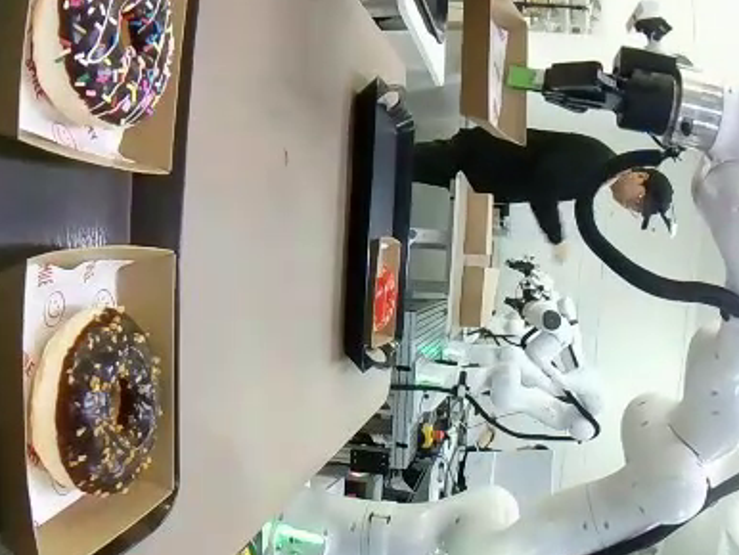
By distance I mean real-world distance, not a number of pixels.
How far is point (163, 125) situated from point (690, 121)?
54.9cm

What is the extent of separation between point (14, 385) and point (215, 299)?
26.3 centimetres

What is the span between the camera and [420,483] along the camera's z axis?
2683 millimetres

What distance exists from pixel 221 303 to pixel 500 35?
377mm

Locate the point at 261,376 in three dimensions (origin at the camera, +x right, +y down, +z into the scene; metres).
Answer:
(-0.098, 0.088, 0.615)

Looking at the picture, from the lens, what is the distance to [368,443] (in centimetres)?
265.6

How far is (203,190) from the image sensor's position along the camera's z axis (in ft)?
1.60

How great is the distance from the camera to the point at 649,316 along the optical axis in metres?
4.63

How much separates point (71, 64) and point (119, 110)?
0.04 meters

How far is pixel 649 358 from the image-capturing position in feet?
15.27

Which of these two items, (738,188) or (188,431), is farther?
(738,188)

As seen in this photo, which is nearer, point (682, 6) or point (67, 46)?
point (67, 46)

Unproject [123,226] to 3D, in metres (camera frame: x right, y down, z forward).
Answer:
(-0.140, -0.031, 0.381)

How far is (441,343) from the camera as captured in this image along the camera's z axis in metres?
2.97

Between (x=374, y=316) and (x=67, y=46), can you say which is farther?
(x=374, y=316)

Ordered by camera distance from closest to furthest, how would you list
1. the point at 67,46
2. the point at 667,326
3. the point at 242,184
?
the point at 67,46 < the point at 242,184 < the point at 667,326

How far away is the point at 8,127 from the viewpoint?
24.1 centimetres

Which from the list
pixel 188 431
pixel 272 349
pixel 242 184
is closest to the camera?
pixel 188 431

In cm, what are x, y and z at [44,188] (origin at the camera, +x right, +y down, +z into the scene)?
(-15.6, -4.6, 31.0)

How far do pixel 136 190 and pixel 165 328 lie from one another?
0.270 feet

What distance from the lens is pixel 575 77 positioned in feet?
2.21

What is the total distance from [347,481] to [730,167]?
2.20 m

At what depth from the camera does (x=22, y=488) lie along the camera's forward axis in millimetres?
259
